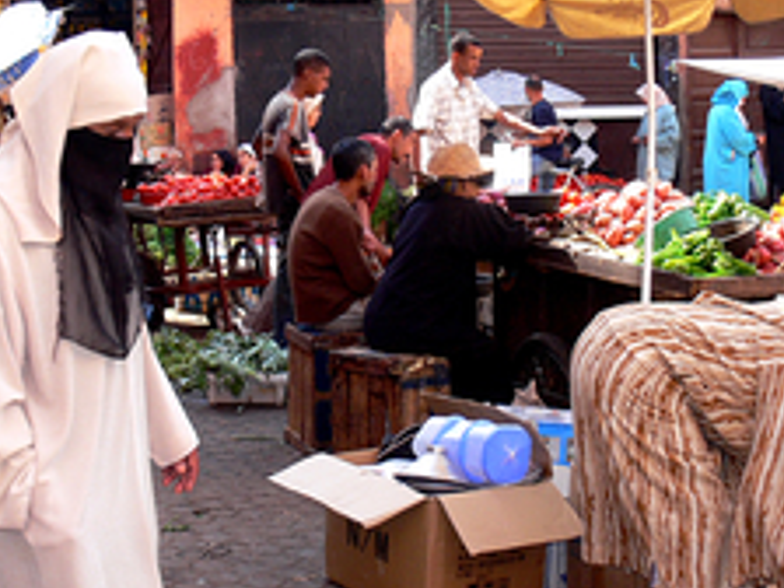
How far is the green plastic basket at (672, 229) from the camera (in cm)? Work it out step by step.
Opposite edges: (653, 246), (697, 219)
True span ≈ 23.7 cm
Span in the image = √((697 − 653)² + (246 − 219)²) = 52 px
Focal length ≈ 1390 px
Depth = focal length × true span ÷ span in the image = 1390 × 23.7 ÷ 52 = 633.5 cm
